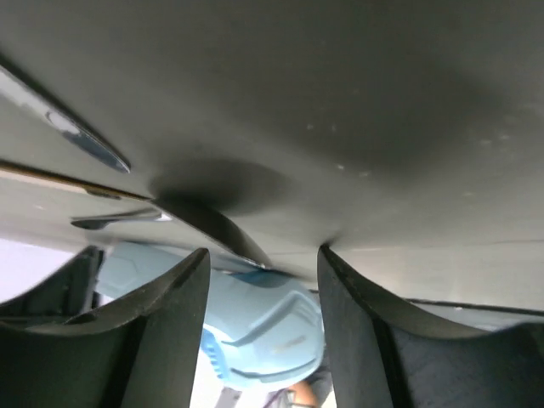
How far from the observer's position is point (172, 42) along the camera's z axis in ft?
0.130

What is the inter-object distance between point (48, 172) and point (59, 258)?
28.41 inches

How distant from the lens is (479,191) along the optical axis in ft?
0.209

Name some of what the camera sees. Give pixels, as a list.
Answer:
- dark narrow utensil (217, 231)

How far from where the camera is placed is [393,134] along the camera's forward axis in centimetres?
5.0

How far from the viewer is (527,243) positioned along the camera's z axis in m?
0.088

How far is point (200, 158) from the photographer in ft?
0.241

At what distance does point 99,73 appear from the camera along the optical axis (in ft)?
0.159

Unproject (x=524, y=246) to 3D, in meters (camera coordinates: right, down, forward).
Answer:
(0.071, 0.011, 0.092)

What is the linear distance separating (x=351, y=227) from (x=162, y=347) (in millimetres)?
64

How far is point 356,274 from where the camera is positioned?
10.7 centimetres

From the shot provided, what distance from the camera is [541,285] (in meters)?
0.138

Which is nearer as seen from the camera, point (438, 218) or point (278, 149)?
point (278, 149)

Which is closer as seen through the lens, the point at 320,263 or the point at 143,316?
the point at 143,316

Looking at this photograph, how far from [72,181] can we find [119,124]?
6.3cm

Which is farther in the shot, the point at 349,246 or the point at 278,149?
the point at 349,246

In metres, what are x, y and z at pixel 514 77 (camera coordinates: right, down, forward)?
(0.026, -0.014, 0.035)

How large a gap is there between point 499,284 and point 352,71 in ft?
0.525
